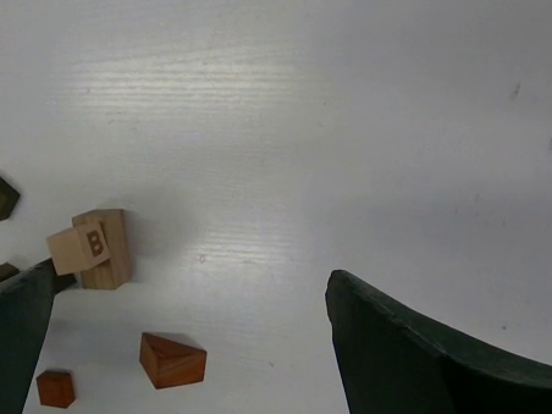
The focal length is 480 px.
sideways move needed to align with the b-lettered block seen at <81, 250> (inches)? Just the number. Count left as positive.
3.3
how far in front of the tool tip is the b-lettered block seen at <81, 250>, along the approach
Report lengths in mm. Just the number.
119
